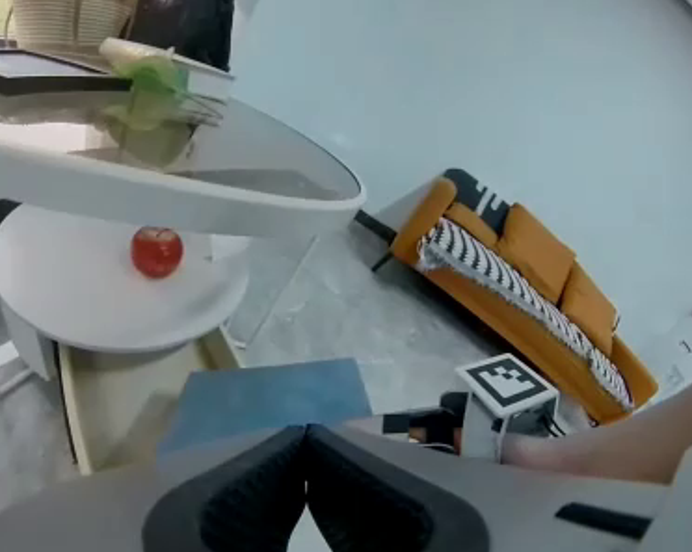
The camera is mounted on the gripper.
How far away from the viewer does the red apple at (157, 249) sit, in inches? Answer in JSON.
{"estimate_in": 13.9}
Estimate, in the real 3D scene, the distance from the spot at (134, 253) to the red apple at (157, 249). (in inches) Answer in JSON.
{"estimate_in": 1.4}
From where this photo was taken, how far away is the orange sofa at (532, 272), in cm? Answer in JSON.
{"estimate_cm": 151.7}
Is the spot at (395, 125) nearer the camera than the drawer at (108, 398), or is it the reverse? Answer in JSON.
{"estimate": "drawer at (108, 398)"}
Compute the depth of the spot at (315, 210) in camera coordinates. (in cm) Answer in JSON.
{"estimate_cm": 19.6}
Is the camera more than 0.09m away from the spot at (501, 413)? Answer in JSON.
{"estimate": true}
